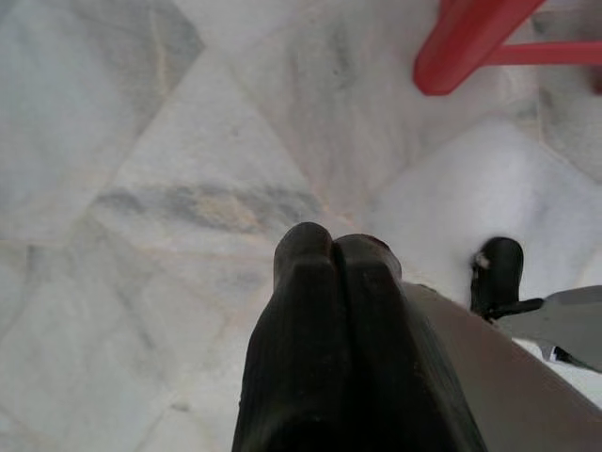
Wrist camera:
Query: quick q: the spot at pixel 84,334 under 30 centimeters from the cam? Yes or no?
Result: No.
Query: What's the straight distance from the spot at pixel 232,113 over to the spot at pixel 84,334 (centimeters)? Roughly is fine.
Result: ~47 centimeters.
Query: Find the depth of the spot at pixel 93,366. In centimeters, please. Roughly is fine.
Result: ~68 centimeters.
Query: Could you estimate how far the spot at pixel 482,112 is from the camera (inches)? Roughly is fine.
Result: ~24 inches.
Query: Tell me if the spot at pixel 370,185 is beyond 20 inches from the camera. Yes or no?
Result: Yes.
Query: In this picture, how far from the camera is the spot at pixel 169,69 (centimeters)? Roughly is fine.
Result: ~65 centimeters.
